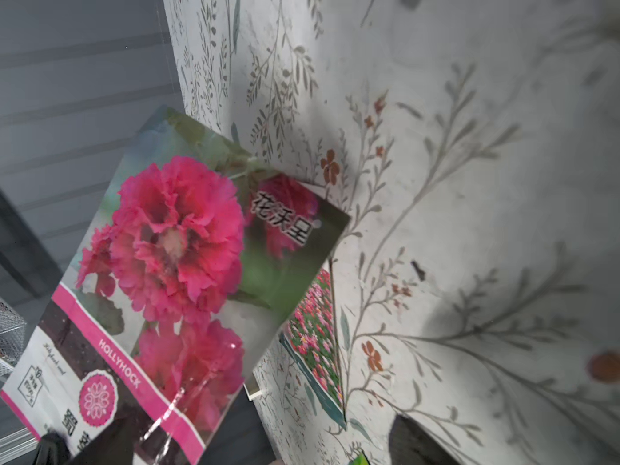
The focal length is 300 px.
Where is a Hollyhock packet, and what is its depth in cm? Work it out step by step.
Location: (211, 237)
Edge pixels: (71, 451), (255, 158)
Size in the image = √((255 - 71)² + (451 - 158)²) = 346 px
Actual size ≈ 15.4 cm
Distance = focal length · actual size / size in the image = 300 · 15.4 / 346 = 13.4 cm
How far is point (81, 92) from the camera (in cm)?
39.4
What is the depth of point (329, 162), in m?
0.137
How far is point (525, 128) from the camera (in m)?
0.065
